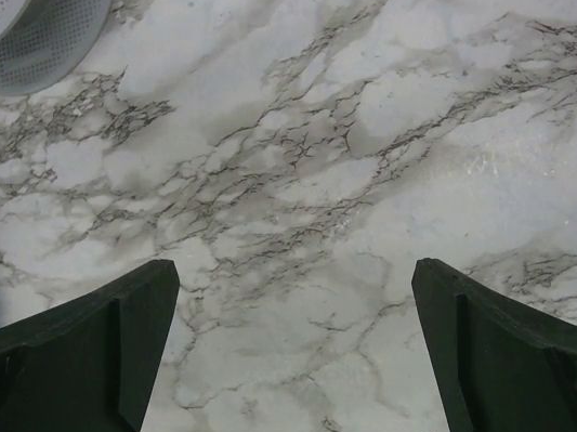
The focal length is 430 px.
The gripper's remaining advance to be level with the grey perforated spool at pixel (60, 24) is 27.6 centimetres.
To line up with the grey perforated spool at pixel (60, 24), the gripper must shift left.
